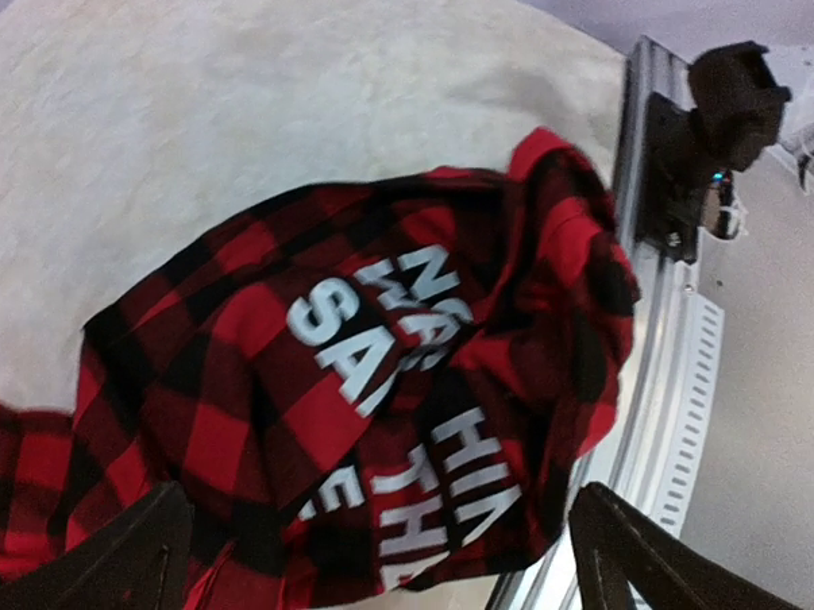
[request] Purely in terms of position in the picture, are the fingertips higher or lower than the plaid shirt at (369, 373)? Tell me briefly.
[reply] In the picture, the fingertips appear lower than the plaid shirt at (369, 373).
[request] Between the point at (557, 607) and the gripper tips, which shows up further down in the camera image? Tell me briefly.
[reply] The point at (557, 607) is further down in the camera image.
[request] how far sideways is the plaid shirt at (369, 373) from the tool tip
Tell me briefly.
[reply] My estimate is 6 millimetres to the left.
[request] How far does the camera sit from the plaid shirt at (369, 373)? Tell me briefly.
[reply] It's 232 millimetres away.
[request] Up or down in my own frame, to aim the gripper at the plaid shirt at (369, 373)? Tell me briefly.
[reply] Move the gripper down.
